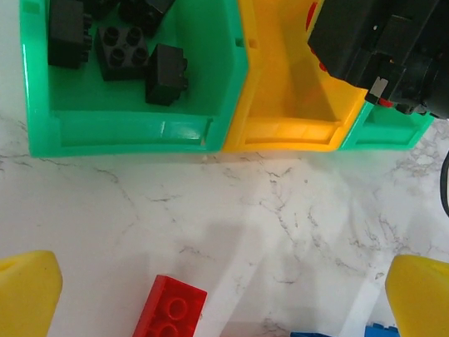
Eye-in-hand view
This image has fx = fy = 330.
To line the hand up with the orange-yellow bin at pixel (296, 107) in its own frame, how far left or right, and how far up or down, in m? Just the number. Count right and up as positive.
0.07, -0.03
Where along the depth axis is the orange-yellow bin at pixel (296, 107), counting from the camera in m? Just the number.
0.32
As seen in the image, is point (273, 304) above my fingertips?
no
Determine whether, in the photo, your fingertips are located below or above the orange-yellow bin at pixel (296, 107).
below
